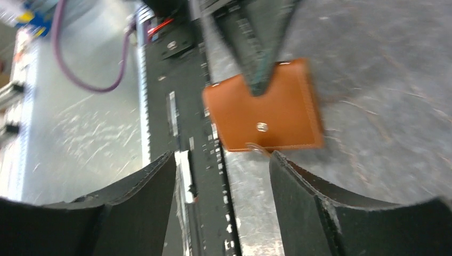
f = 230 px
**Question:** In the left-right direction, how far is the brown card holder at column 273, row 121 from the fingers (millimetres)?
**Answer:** It comes to 46 millimetres right.

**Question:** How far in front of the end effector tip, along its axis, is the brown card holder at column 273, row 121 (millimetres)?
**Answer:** That'd be 55 millimetres.

